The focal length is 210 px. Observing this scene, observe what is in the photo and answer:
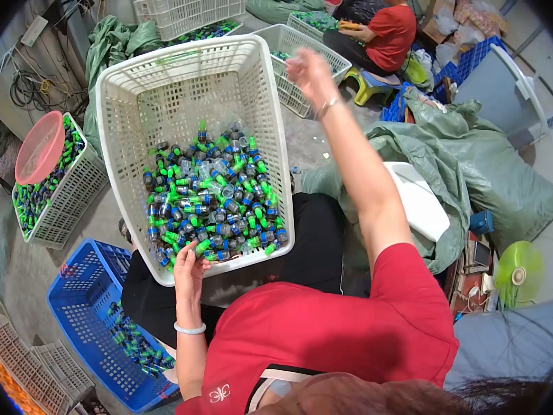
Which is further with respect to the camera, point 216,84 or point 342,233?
point 216,84

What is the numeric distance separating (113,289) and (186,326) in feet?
2.271

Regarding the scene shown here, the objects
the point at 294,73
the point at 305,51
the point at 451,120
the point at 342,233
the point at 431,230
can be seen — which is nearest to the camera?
the point at 305,51

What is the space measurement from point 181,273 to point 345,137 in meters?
0.417

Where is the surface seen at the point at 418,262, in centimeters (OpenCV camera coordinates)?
(18.8, 7.2, 22.9)

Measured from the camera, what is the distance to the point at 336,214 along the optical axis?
558 mm

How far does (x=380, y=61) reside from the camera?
3.298 feet

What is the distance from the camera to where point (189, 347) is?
0.361 meters

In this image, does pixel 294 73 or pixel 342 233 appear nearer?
pixel 294 73

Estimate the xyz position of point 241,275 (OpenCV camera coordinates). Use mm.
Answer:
(-155, 299, 895)

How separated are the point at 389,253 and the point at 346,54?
4.951ft

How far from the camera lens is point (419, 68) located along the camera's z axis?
4.473 ft

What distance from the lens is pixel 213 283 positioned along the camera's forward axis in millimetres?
898

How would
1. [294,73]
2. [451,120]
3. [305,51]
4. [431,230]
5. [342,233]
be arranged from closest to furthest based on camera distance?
1. [305,51]
2. [294,73]
3. [431,230]
4. [342,233]
5. [451,120]

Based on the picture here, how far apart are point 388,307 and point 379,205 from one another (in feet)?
0.569

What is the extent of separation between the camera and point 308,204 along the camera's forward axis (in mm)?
597

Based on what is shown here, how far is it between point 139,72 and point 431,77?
86.00 inches

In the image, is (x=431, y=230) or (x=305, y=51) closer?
(x=305, y=51)

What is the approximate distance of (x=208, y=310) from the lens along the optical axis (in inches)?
33.82

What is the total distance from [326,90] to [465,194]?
571mm

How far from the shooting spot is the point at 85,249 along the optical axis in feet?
1.743

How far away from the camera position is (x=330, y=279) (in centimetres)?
57.2

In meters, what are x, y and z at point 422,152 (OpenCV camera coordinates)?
(0.468, -0.179, 0.552)
